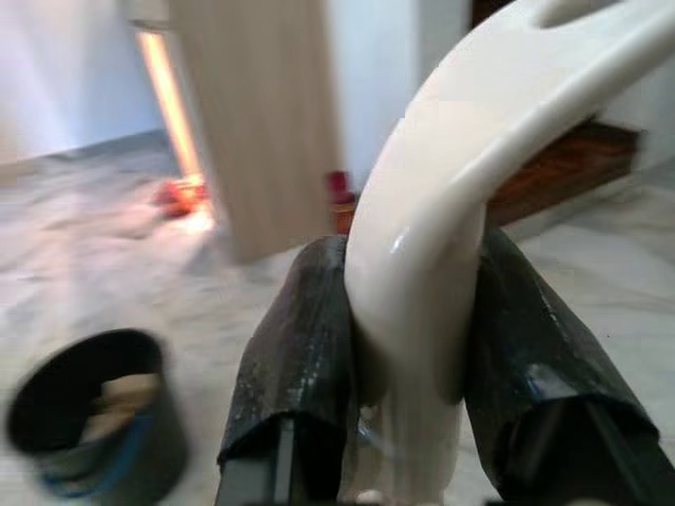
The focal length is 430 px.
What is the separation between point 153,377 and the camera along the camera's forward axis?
925 millimetres

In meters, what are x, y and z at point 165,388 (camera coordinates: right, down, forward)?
(-0.335, 0.277, 0.824)

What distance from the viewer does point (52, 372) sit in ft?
2.79

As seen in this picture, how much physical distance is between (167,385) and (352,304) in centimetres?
87.9

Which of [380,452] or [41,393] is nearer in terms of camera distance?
[380,452]

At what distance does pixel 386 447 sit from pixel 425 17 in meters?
1.00

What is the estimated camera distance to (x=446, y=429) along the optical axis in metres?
0.08

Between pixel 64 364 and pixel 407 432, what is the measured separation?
99.4 centimetres

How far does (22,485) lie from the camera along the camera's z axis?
92.8 cm

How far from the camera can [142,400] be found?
2.973 ft

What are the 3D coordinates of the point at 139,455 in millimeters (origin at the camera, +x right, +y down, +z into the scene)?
(-379, 402, 812)

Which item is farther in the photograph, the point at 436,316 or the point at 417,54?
the point at 417,54

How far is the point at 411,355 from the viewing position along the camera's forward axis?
0.216 feet

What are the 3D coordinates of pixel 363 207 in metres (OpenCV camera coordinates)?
(0.004, -0.006, 0.066)

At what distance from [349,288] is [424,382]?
20 mm

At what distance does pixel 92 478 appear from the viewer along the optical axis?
2.653ft

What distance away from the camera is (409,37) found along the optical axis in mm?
953

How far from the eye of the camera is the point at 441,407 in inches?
2.99

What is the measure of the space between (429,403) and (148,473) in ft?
3.12

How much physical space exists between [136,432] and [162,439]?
5.5 cm
